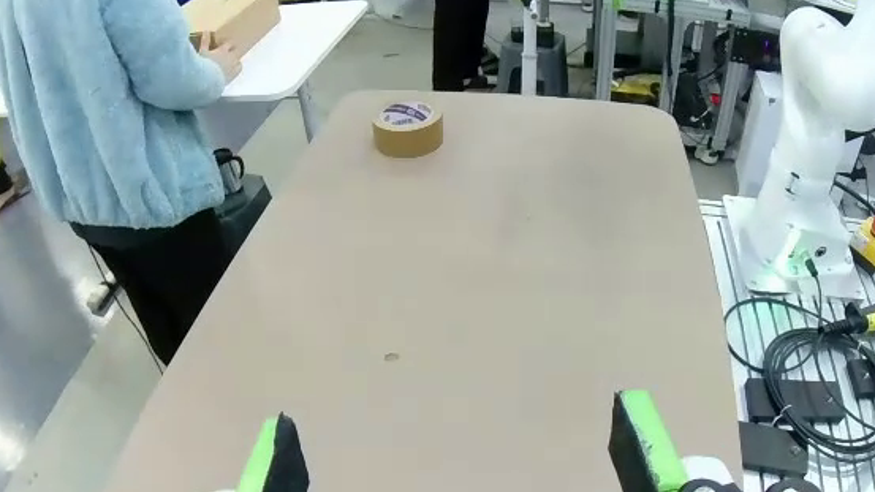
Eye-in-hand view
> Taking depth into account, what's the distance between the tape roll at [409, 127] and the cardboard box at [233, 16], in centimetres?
66.5 centimetres
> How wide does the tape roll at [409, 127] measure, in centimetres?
10.4 centimetres
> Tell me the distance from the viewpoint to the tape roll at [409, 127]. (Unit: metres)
0.850 metres
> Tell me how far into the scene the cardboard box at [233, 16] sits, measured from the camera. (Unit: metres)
1.220 metres
